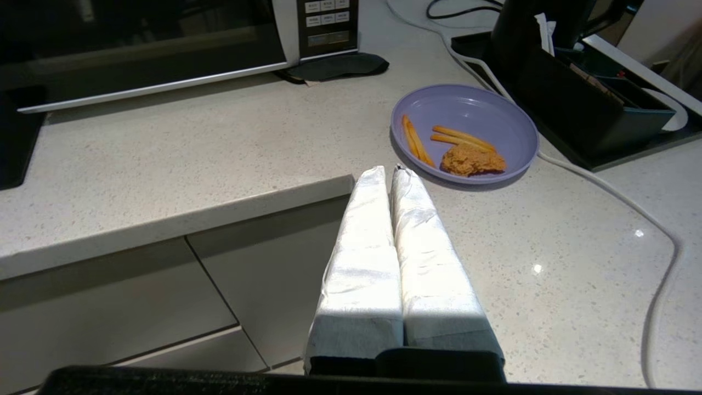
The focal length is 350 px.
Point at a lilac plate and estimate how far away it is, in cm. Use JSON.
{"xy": [462, 107], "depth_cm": 53.5}
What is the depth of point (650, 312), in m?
0.349
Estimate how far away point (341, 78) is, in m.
0.571
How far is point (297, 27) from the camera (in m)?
0.521
